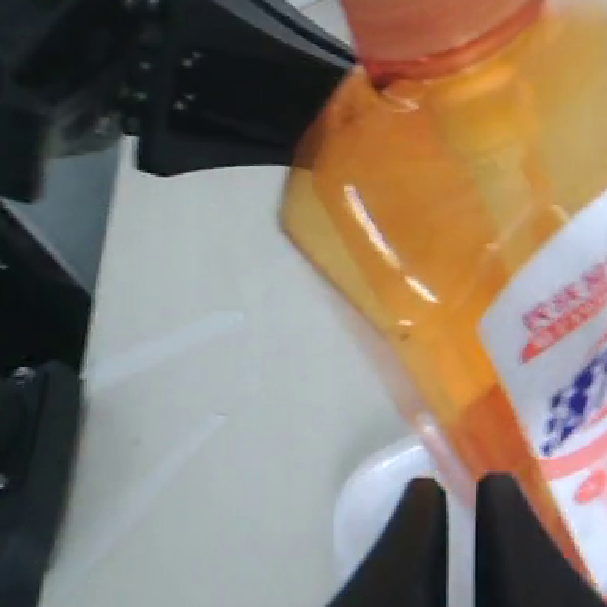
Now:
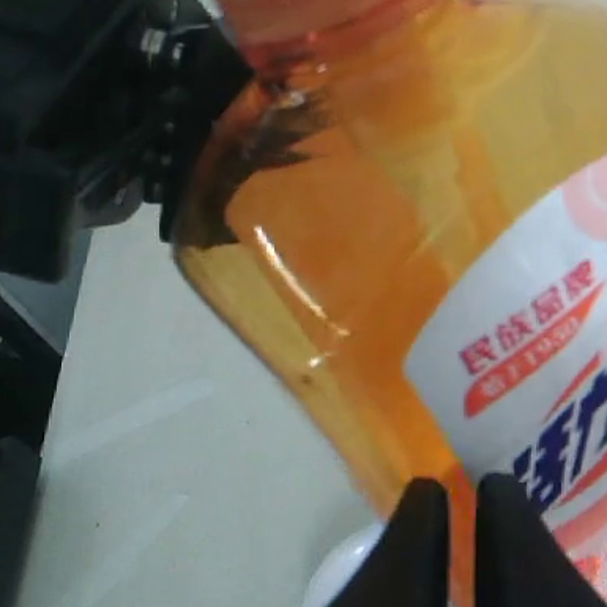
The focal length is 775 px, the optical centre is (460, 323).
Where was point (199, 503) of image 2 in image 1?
[234, 424]
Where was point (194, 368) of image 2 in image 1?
[222, 300]
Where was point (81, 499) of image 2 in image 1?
[122, 418]
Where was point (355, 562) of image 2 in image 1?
[380, 477]
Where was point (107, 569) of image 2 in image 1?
[152, 481]
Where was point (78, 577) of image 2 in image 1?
[125, 488]
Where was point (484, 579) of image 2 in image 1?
on the gripper
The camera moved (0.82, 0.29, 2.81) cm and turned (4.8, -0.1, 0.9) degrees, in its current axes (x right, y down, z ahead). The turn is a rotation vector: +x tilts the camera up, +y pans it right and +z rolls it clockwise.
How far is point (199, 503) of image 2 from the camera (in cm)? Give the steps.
Match in image 1: (234, 424)
Lens distortion: small
With the camera's turn undone = (234, 424) rotated by (-4.8, 0.1, -0.9) degrees = (234, 494)
Parallax in x = 234 - 199 = 35 px
Pixels from centre = 234 - 460 = -226 px
Depth = (focal length × move right - pixels from centre × move ahead) / parallax = (775 × 0.82 - (-226) × 2.81) / 35 = (635.5 - (-635.06)) / 35 = 1270.56 / 35 = 36.3 cm
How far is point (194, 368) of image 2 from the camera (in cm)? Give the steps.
Match in image 1: (222, 300)
Lens distortion: small
With the camera's turn undone = (222, 300) rotated by (-4.8, 0.1, -0.9) degrees = (223, 369)
Parallax in x = 223 - 194 = 29 px
Pixels from centre = 223 - 460 = -237 px
Depth = (focal length × move right - pixels from centre × move ahead) / parallax = (775 × 0.82 - (-237) × 2.81) / 29 = (635.5 - (-665.97)) / 29 = 1301.47 / 29 = 44.9 cm
